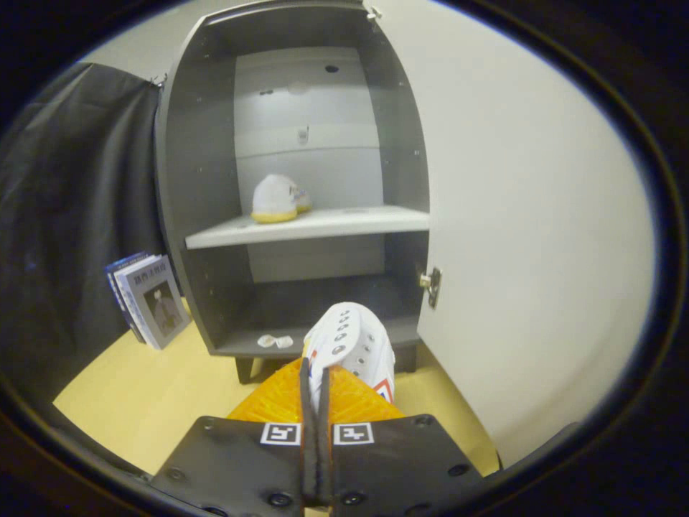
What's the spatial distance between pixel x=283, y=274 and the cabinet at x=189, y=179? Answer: The segment joining pixel x=283, y=274 and the cabinet at x=189, y=179 has a length of 357 mm.
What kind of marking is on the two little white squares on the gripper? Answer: They carry black, blocky, code-like patterns.
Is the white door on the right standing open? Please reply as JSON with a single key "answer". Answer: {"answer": "yes"}
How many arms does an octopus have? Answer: An octopus has eight arms.
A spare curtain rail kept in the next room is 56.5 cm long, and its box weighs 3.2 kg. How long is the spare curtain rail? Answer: The spare curtain rail is 56.5 cm long.
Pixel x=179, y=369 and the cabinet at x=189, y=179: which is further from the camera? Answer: Of pixel x=179, y=369 and the cabinet at x=189, y=179, the camera is farther from pixel x=179, y=369.
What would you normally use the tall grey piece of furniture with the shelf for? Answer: It is normally used for storing things on its shelves.
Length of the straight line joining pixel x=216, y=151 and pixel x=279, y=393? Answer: A straight line from pixel x=216, y=151 to pixel x=279, y=393 would be 446 mm long.
